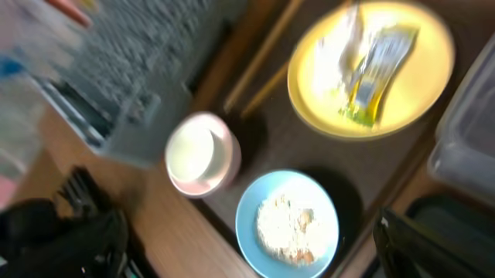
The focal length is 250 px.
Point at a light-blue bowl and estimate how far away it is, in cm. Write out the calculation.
Pixel: (292, 181)
Endpoints: (236, 224), (338, 224)
Apparent span = 338 - 236 = 102 px
Actual span ≈ 11.9 cm
Depth = focal length · actual span / apparent span = 250 · 11.9 / 102 = 29.2 cm
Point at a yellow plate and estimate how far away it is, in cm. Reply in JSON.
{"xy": [421, 78], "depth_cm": 28.2}
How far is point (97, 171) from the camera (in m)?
0.559
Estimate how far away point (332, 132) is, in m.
0.314
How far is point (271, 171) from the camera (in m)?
0.350
